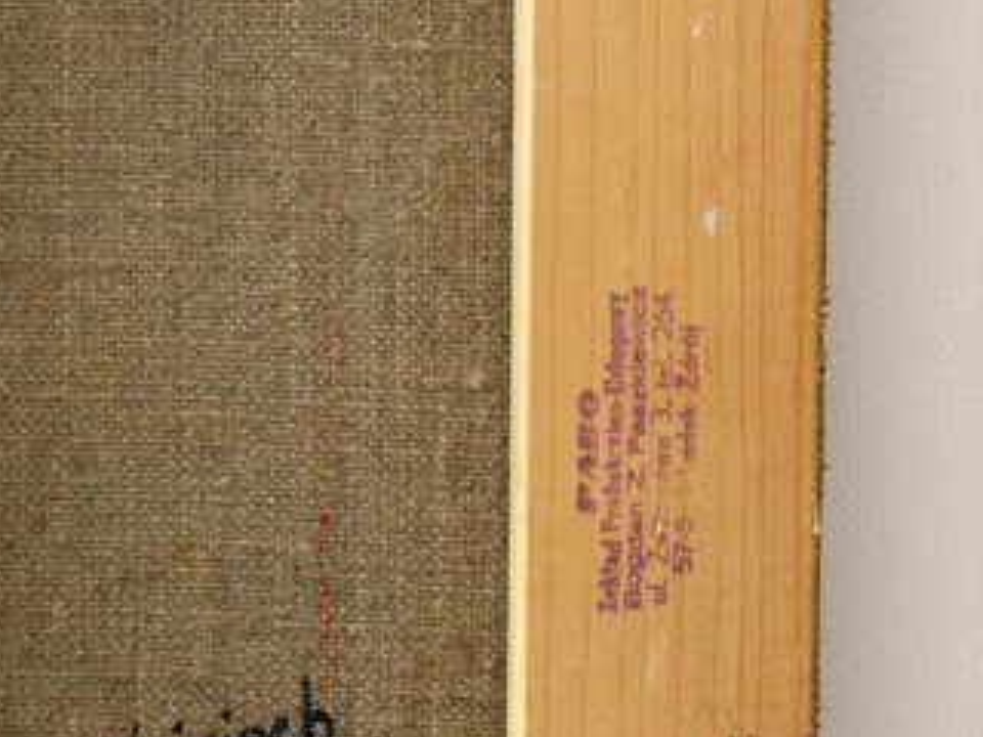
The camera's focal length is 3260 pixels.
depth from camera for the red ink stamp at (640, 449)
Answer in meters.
0.476 meters

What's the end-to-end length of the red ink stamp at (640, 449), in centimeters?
4.7 centimeters

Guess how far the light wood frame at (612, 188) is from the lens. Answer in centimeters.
47.4 centimeters

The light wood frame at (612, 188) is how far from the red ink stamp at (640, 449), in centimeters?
3.8 centimeters

